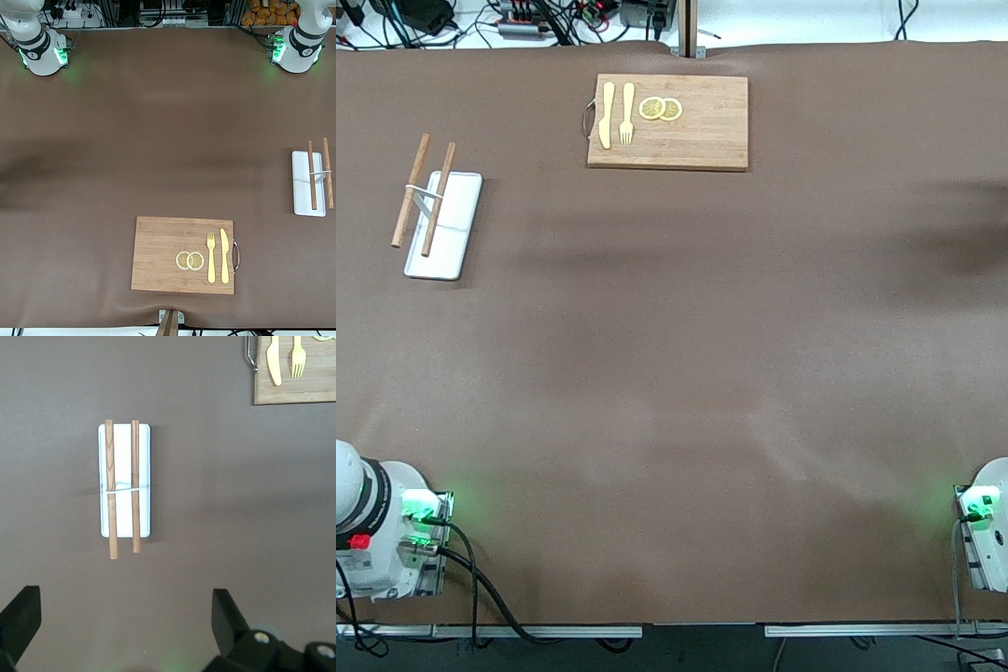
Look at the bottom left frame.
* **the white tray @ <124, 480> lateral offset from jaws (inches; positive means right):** -1.2
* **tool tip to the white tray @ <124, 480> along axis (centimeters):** 44.2
